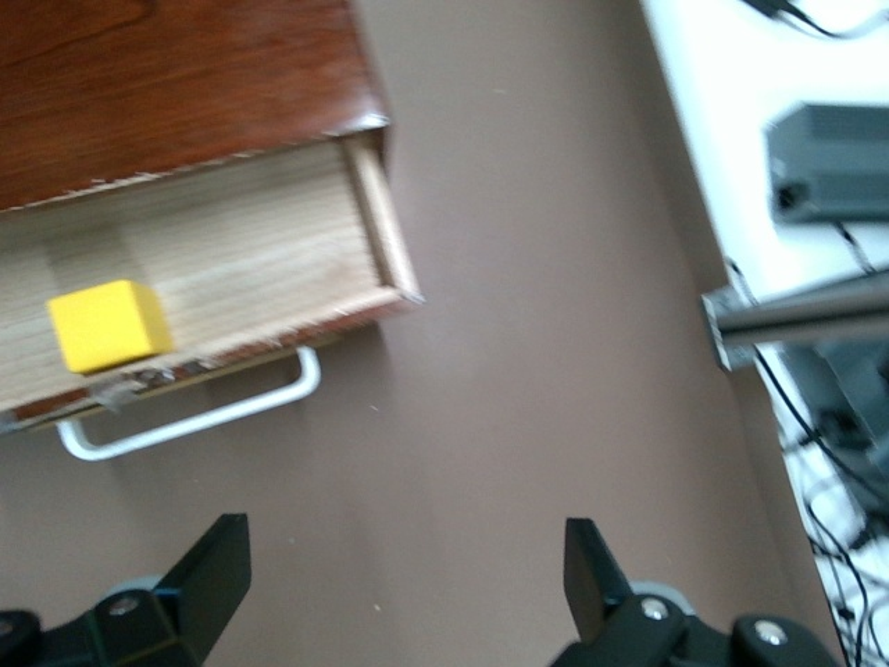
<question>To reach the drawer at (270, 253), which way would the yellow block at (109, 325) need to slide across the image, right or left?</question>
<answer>Right.</answer>
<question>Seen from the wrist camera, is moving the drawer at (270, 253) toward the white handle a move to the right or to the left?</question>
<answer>Left.</answer>
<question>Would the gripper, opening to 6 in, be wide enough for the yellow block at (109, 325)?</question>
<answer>Yes.</answer>
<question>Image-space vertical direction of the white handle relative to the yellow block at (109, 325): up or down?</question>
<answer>Down.</answer>
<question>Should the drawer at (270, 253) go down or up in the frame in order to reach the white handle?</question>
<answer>Down.</answer>
